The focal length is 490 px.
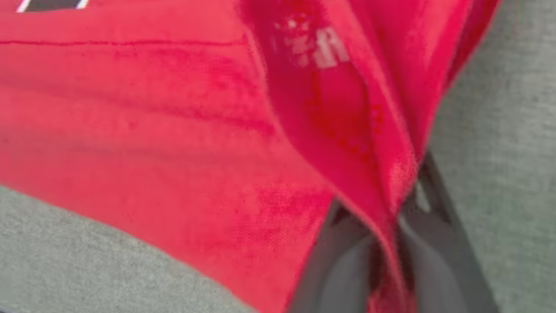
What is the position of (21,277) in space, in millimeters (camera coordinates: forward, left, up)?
(206, 94, -45)

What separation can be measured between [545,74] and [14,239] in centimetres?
19.6

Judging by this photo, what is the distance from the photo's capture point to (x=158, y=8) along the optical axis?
0.151 meters

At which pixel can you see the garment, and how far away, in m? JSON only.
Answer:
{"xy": [152, 58], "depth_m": 0.153}

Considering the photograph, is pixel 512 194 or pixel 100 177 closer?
pixel 512 194

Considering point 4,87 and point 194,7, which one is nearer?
point 194,7

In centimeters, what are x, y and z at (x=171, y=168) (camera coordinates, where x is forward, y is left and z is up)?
(16.0, 3.2, -0.3)

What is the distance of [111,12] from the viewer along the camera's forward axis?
15.9 cm

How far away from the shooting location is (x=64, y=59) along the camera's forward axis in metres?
0.166

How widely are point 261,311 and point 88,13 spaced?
107 mm

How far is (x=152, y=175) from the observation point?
0.540ft

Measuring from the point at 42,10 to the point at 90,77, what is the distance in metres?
0.036

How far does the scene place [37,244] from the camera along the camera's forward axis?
20.0 centimetres

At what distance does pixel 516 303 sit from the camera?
0.387 feet

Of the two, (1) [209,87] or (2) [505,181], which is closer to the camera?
(2) [505,181]

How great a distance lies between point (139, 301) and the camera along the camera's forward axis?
0.179 m

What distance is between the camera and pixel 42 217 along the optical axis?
19.8cm
